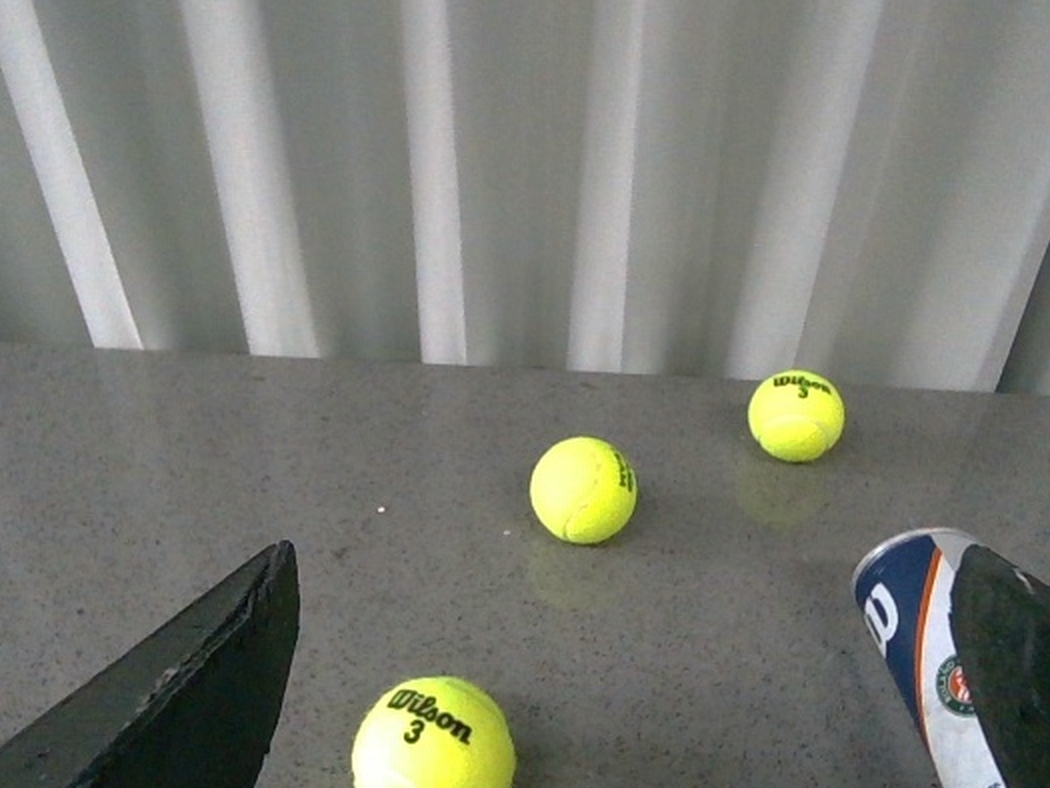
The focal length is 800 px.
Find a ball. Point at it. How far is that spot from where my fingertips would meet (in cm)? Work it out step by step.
Where the fingertips would meet: at (615, 577), depth ≈ 10.2 cm
Ball: at (435, 761), depth ≈ 31.3 cm
Ahead = object depth - fingertip depth = 31.3 - 10.2 = 21.1 cm
Right of the fingertips ≈ -5.2 cm
Down from the fingertips ≈ 11.7 cm
Total distance = sqrt(ahead^2 + right^2 + down^2) = sqrt(21.1^2 + (-5.2)^2 + 11.7^2) = 24.7 cm
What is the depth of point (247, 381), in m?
0.667
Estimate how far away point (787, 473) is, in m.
0.597
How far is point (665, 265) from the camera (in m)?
0.666
